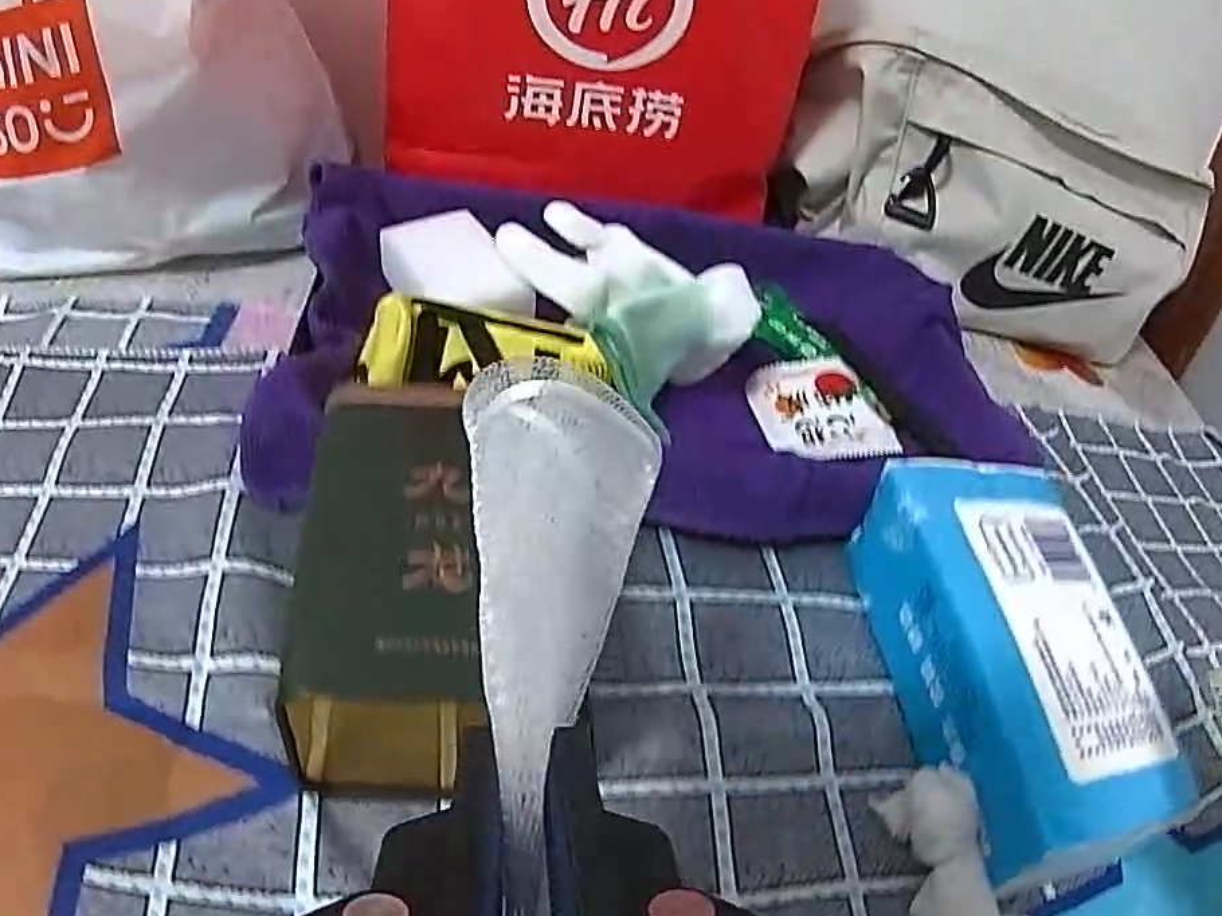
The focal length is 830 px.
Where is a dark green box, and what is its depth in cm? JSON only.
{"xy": [386, 605], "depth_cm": 21.1}
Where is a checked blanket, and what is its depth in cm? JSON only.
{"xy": [23, 417], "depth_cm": 32.4}
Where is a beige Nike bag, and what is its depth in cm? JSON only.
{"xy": [1017, 202], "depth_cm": 41.1}
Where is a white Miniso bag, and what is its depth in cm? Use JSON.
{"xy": [90, 0], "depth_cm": 25.9}
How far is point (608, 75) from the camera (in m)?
0.386
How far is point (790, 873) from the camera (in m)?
0.236
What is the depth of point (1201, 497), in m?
0.408
